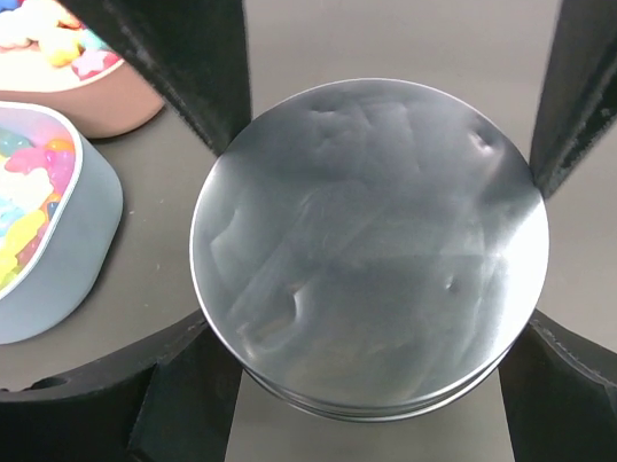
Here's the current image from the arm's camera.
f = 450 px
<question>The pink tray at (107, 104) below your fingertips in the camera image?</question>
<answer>No.</answer>
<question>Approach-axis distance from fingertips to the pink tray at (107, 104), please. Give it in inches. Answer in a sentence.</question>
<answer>Looking down the gripper's axis, the fingertips are behind the pink tray at (107, 104) by 4.3 in.</answer>
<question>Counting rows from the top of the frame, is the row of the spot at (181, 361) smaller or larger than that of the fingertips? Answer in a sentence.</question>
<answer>The row number is larger for the spot at (181, 361).</answer>
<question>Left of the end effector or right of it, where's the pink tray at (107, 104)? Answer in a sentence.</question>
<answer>In the photo, the pink tray at (107, 104) is found to the left of the gripper.</answer>
